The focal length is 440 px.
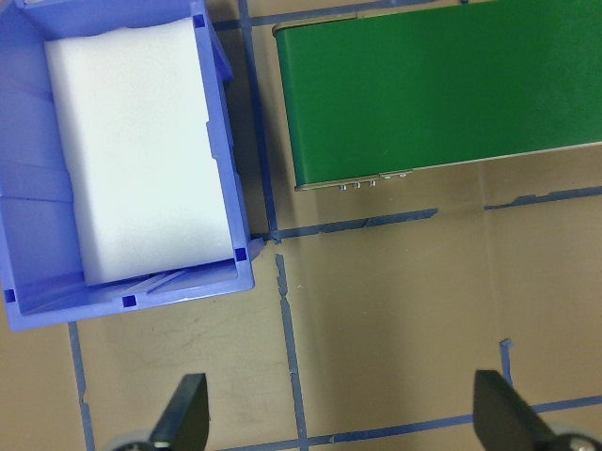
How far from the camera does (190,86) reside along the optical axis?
17.51 inches

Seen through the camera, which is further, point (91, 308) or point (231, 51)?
point (231, 51)

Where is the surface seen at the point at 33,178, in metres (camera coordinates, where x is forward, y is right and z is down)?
(0.398, -0.249, -0.044)

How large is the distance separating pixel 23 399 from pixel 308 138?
17.36 inches

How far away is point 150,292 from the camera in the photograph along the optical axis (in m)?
0.35

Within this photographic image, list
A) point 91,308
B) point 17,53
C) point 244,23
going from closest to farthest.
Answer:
point 91,308 → point 17,53 → point 244,23

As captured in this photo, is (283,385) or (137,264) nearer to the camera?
(137,264)

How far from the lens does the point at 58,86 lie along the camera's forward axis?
44.6 cm

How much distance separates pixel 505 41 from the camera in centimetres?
41.3

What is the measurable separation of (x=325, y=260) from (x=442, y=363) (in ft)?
0.58

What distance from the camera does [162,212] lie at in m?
0.45

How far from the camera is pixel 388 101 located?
414mm

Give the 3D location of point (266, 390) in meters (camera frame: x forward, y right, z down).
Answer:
(0.495, -0.043, 0.187)

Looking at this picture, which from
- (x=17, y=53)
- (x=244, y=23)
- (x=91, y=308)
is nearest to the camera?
(x=91, y=308)

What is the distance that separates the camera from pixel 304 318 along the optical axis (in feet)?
1.61

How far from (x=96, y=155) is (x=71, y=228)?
0.259 ft

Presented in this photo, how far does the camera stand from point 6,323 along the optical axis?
1.629 feet

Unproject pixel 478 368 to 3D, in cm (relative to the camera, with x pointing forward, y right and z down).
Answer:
(49.2, 19.6, 16.2)

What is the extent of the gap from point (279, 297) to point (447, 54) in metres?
0.30

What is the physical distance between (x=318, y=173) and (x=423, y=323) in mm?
215

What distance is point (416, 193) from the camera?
486 millimetres

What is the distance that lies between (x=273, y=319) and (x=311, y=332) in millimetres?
46
